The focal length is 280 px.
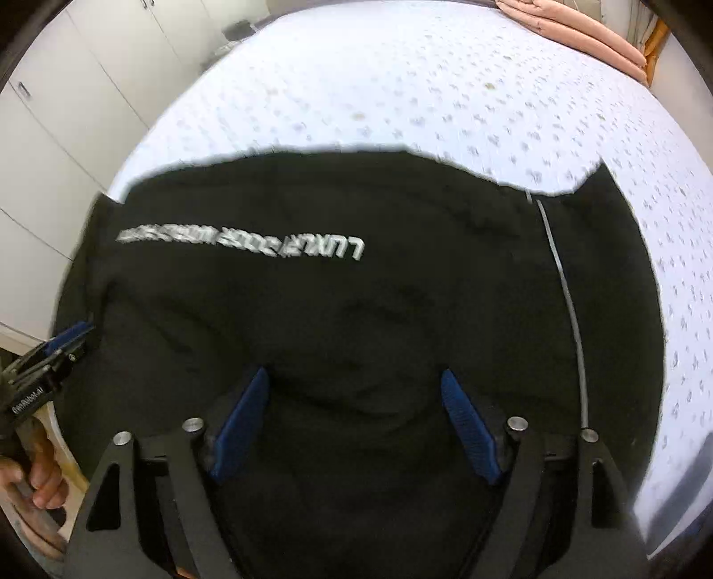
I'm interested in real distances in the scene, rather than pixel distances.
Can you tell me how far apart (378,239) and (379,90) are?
0.332 meters

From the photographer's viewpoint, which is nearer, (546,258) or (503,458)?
(503,458)

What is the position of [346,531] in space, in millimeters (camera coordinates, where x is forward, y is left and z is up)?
(87, 4, -103)

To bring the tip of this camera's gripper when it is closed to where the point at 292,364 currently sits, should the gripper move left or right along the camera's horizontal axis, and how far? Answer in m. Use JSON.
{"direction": "left", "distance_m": 0.029}

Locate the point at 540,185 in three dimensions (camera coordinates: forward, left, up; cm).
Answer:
(21.7, -19.0, 11.3)

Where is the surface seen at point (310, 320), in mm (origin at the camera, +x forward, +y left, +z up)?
(126, 20, -12)

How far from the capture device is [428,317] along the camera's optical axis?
5.10 inches

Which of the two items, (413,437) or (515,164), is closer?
(413,437)

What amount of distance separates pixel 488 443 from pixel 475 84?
47.8 cm

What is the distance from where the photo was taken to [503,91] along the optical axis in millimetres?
298

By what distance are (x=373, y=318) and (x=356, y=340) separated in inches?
0.51

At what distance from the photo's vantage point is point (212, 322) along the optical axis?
0.426 feet

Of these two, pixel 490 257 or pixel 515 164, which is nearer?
pixel 490 257

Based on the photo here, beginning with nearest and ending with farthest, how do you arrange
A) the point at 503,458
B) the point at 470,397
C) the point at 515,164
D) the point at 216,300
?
1. the point at 503,458
2. the point at 470,397
3. the point at 216,300
4. the point at 515,164

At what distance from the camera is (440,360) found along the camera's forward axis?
12.2cm

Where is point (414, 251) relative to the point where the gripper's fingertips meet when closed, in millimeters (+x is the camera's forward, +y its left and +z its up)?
(11, -30, 60)

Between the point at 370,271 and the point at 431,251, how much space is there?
1.40 inches

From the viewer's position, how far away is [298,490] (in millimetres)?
97

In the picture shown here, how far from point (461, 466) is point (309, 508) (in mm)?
70

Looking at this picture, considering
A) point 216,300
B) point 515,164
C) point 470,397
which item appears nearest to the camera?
point 470,397

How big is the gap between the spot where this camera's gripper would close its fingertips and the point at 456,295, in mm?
63

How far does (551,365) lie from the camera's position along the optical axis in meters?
0.114

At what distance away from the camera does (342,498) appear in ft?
0.315

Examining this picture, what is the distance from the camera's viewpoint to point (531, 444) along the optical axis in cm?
6.1

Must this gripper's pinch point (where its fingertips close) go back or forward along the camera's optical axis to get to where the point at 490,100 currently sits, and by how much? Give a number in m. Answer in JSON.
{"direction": "forward", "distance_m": 0.157}

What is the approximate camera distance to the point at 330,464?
104mm
